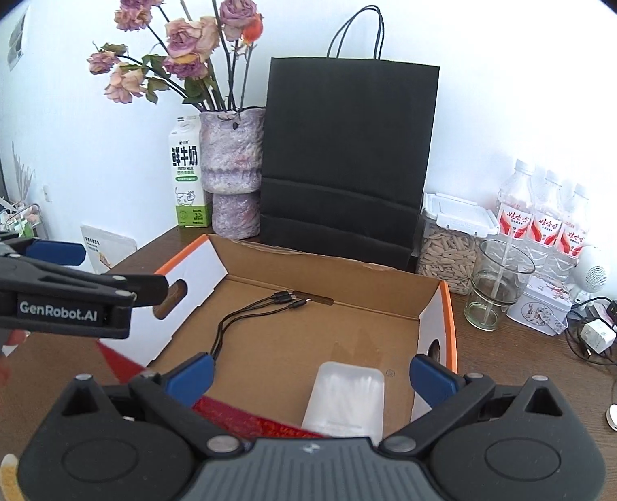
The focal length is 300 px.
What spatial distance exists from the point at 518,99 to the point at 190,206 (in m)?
0.645

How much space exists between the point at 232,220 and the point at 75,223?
3.394 ft

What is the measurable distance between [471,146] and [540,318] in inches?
11.73

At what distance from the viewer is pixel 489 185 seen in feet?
1.448

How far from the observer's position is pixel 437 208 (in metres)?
0.413

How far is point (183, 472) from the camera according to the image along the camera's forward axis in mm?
40

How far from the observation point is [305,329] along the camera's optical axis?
0.358 metres

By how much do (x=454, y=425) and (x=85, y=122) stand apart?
1177 millimetres

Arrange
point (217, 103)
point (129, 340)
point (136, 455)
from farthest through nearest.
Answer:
point (217, 103) > point (129, 340) > point (136, 455)

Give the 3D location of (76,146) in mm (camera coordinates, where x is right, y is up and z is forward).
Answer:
(-858, 418, 826)

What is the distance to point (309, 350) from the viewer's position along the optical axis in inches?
13.00

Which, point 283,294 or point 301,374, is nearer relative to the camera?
point 301,374

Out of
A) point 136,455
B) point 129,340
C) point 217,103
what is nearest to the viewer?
point 136,455

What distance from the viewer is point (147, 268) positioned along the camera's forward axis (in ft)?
1.531

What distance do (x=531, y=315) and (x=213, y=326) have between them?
18.18 inches

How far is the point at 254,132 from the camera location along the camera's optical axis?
473mm

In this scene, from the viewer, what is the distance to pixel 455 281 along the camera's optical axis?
42.8 centimetres

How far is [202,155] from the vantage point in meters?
0.495

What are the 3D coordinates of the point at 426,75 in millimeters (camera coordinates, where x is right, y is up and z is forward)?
(145, 226, 313)

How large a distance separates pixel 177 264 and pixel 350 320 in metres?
0.233

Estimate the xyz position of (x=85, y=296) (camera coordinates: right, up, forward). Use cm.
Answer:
(-8.5, -1.5, 9.1)

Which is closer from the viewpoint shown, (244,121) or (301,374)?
(301,374)

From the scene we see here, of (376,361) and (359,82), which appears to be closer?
(376,361)
